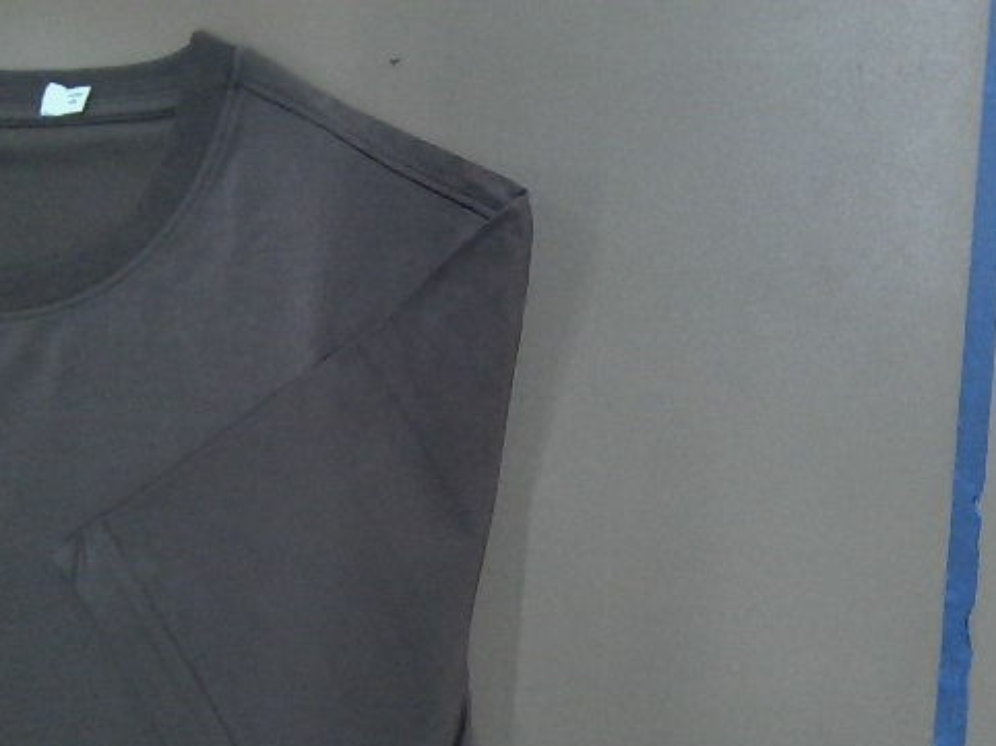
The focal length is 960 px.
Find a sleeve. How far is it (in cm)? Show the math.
Location: (275, 589)
Edges: (73, 588), (476, 581)
Span in pixels = sqrt((476 - 73)^2 + (588 - 581)^2) = 403 px
Physical span ≈ 15.1 cm
Depth = focal length * physical span / span in pixels = 960 * 15.1 / 403 = 36.0 cm
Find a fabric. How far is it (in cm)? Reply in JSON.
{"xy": [226, 300], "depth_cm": 35.6}
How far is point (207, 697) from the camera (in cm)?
34.2
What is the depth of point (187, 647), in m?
0.344
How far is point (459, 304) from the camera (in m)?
0.344
